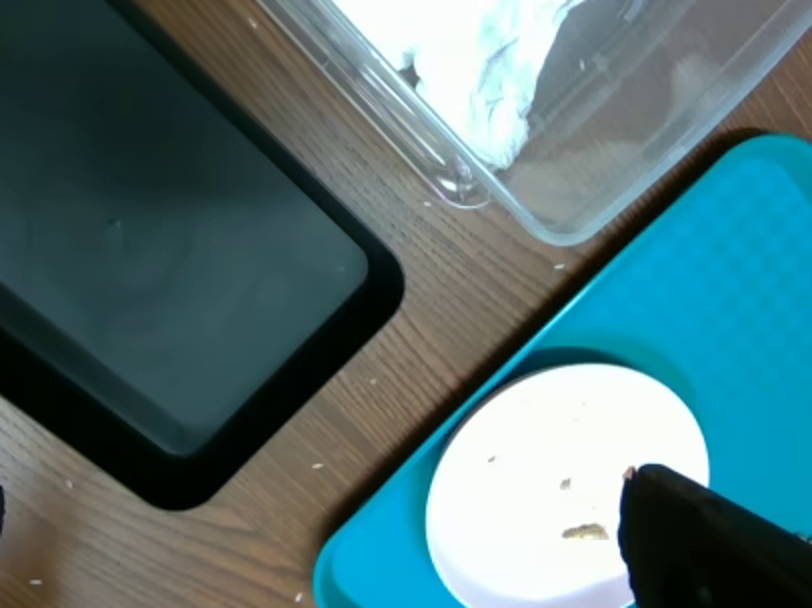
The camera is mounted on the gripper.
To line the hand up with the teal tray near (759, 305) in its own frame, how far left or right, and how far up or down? right by 11.2 inches; down by 5.4 inches
